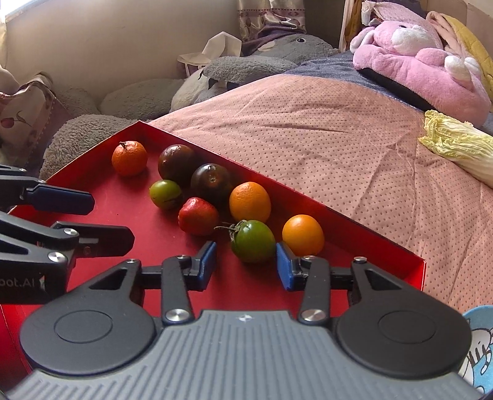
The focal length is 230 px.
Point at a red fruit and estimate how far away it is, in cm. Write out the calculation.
Pixel: (197, 216)
Opposite edges: (182, 207), (214, 229)
Size in the image = √((214 − 182)² + (229 − 207)²) = 39 px
Real size ≈ 2.9 cm
Depth = focal length × real size / size in the image = 230 × 2.9 / 39 = 17.1 cm
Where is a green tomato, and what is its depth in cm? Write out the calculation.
Pixel: (253, 241)
Opposite edges: (237, 222), (266, 261)
Size in the image = √((266 − 237)² + (261 − 222)²) = 49 px
Real size ≈ 3.4 cm
Depth = focal length × real size / size in the image = 230 × 3.4 / 49 = 16.0 cm
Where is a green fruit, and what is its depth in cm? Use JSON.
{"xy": [165, 193], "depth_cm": 18.6}
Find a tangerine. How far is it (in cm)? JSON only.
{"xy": [129, 158], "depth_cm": 21.2}
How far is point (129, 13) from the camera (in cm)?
72.1
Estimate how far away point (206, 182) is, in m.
0.181
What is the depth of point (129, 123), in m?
0.691
